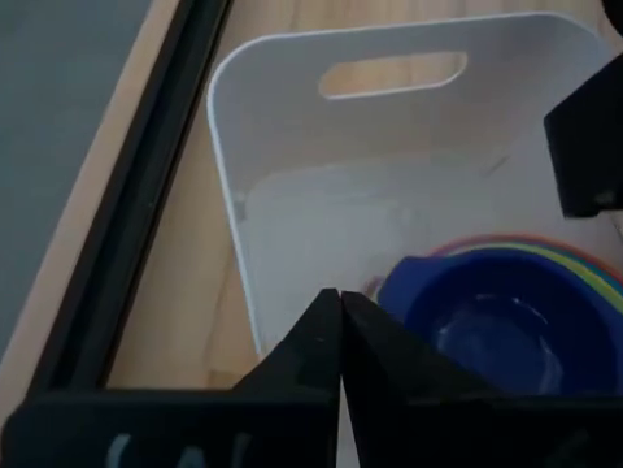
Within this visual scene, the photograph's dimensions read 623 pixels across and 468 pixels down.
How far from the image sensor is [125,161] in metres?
0.210

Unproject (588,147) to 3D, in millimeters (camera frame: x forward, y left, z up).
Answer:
(120, -79, 25)

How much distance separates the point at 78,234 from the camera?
7.73 inches

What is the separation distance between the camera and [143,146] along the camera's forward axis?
217 mm

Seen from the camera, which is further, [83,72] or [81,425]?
[83,72]

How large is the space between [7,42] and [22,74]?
13.1 centimetres

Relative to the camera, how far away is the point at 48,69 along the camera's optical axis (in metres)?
1.242

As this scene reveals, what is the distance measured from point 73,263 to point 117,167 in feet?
0.171

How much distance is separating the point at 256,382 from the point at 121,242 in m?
0.162

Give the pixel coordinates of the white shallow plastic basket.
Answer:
(278, 143)

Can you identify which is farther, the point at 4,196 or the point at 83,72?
the point at 83,72

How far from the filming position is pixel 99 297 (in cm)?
18.8

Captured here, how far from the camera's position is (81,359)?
0.581 feet

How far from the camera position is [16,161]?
1145 mm

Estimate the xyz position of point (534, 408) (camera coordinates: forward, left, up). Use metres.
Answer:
(0.035, -0.019, -0.015)

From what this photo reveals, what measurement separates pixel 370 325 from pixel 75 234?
0.552 feet

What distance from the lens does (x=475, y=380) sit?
0.207ft

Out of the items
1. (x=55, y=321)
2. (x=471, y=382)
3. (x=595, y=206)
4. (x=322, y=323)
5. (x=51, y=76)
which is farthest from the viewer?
(x=51, y=76)
